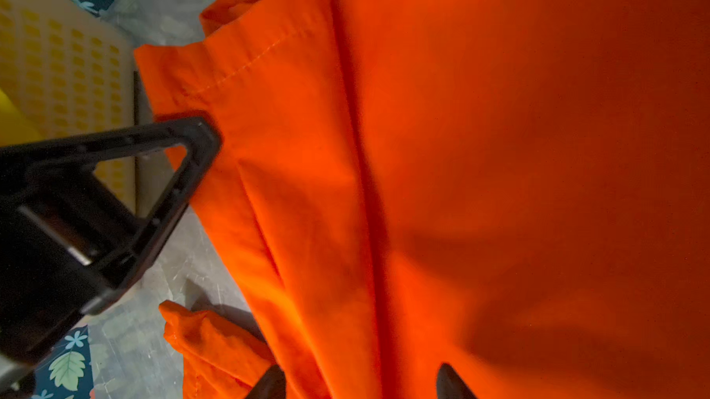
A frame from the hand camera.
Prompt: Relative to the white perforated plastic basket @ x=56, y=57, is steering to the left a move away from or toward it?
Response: toward

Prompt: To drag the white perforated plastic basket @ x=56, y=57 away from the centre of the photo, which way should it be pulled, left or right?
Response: left

